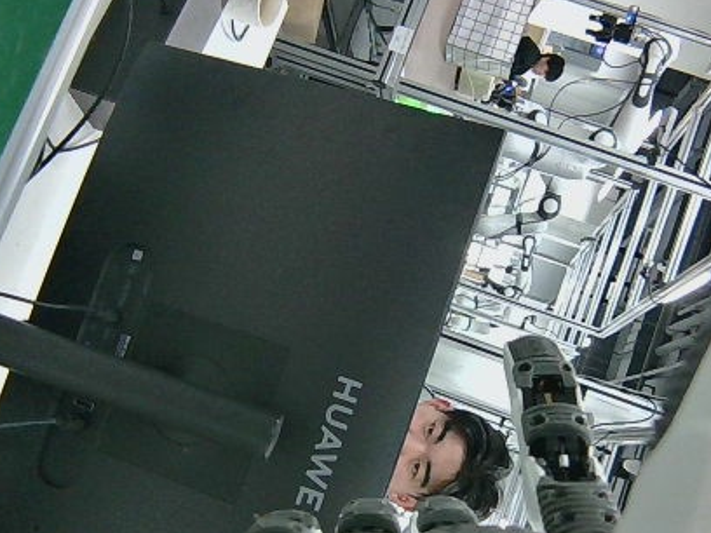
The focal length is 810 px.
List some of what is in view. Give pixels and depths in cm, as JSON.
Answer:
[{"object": "monitor", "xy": [338, 326], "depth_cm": 60.2}]

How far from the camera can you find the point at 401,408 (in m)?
0.582

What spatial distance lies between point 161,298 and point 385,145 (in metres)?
0.211

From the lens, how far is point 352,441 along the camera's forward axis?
582 mm

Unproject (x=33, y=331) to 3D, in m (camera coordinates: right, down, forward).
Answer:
(-0.216, 0.044, 0.553)

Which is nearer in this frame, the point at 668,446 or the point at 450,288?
the point at 668,446

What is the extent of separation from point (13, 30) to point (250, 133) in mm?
418

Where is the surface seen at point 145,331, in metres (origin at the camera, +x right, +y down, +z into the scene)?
(-0.163, 0.051, 0.636)

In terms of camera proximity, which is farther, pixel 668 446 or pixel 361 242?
pixel 361 242

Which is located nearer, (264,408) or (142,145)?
(264,408)

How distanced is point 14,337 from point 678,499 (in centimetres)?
54.0

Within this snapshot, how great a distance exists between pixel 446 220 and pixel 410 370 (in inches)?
4.52

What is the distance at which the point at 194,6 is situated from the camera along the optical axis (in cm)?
84.5

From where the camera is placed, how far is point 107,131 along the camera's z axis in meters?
0.689

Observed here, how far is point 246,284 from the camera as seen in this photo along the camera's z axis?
2.052ft

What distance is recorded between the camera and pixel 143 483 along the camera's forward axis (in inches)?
23.91

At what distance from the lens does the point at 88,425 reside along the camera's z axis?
627mm

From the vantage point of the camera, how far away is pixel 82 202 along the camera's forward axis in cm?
67.4
